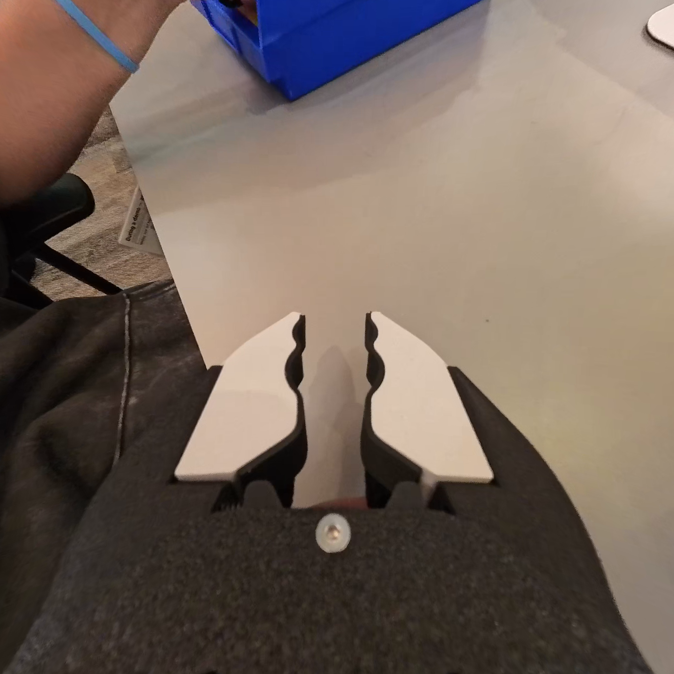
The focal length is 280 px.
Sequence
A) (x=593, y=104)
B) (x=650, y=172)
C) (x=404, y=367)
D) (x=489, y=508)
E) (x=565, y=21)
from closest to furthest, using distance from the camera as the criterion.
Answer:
(x=489, y=508), (x=404, y=367), (x=650, y=172), (x=593, y=104), (x=565, y=21)

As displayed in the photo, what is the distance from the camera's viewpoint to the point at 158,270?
3.659 ft

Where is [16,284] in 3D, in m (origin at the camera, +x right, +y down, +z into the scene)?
(-0.395, -0.064, 0.348)

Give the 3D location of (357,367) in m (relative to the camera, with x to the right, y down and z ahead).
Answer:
(0.014, 0.020, 0.191)

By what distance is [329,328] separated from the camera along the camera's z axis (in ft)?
0.663

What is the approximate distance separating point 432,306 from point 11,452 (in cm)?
30.7

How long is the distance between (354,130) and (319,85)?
0.251 feet

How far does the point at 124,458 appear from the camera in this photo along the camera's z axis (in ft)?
0.213

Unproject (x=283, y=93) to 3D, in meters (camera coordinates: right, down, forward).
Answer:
(-0.054, -0.246, 0.286)

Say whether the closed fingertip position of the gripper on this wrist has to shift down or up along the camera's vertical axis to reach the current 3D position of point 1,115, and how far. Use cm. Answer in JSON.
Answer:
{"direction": "up", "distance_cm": 16.7}

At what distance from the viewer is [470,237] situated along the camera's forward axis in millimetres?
215

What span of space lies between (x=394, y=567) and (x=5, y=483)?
0.265 m

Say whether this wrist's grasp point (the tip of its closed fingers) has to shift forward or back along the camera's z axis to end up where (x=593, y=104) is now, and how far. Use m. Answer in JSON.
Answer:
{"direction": "forward", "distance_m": 0.104}

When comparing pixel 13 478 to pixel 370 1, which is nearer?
pixel 13 478

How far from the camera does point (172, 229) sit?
0.250 meters

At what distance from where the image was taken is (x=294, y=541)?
4.8 centimetres

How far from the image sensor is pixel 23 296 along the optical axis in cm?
35.7

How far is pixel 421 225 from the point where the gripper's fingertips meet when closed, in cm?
13.1

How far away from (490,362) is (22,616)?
30.0 cm

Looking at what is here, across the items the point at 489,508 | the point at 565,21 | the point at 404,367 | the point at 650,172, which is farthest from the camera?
the point at 565,21

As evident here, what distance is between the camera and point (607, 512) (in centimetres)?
14.9

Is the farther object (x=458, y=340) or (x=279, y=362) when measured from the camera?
(x=458, y=340)

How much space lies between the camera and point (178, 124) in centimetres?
29.9

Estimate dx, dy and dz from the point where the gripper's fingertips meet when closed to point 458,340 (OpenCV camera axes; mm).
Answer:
(82, 12, 46)

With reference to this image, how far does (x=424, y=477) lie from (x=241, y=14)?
15.55 inches

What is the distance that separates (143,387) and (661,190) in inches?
17.88

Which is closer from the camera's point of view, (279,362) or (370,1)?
(279,362)
